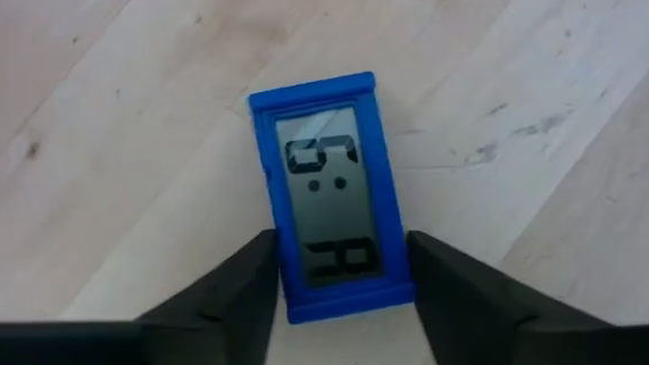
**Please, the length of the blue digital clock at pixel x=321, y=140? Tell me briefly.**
Looks like 59 mm.

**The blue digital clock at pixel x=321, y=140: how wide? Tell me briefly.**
Best guess: 31 mm.

